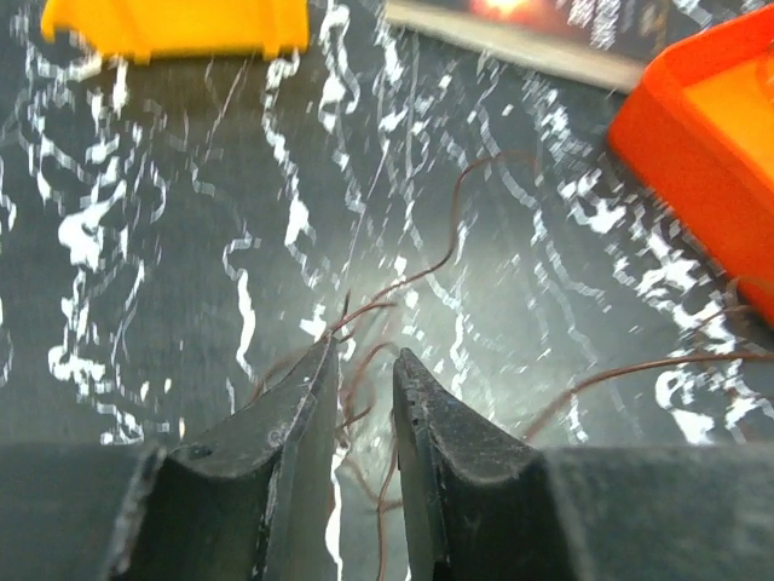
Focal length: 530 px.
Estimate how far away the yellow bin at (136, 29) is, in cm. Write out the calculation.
Real size ≈ 17.3 cm
Edge pixels: (42, 31), (308, 31)
Size in pixels = 308 - 42 = 266 px
Depth = focal length * real size / size in pixels = 530 * 17.3 / 266 = 34.5 cm
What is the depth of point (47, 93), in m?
0.349
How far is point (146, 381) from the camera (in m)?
0.271
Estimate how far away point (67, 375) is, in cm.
27.0
